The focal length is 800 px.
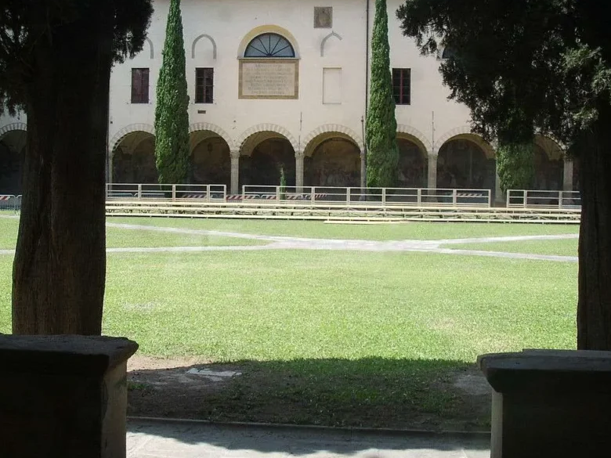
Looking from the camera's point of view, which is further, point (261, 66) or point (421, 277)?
point (261, 66)

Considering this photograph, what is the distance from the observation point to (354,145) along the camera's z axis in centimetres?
3542

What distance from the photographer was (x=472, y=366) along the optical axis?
7.07 m

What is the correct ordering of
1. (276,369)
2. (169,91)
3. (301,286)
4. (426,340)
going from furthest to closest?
(169,91), (301,286), (426,340), (276,369)

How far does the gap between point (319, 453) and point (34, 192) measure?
8.61 feet

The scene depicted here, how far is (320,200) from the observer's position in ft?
110

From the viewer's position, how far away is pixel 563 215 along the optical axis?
29.5 metres

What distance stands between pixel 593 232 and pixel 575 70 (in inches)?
44.2

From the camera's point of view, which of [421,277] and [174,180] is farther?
[174,180]

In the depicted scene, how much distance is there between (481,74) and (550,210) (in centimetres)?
2568

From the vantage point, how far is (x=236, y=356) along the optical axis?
7418mm

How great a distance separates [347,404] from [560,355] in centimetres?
262

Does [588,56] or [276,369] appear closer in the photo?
[588,56]

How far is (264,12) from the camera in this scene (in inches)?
1314

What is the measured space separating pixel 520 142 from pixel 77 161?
3.24 metres

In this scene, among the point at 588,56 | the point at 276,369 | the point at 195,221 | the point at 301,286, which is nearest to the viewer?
the point at 588,56

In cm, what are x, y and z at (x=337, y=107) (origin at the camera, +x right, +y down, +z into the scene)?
(134, -513, 3370)

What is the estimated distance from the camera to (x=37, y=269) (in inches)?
215

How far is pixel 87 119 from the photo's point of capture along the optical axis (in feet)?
17.6

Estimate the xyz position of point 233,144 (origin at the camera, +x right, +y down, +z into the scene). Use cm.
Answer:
(-312, -364, 3419)

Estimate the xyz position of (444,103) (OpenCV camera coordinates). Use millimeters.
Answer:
(5755, -5193, 33112)

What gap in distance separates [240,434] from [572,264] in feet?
38.7

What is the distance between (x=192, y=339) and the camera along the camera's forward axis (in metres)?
8.22
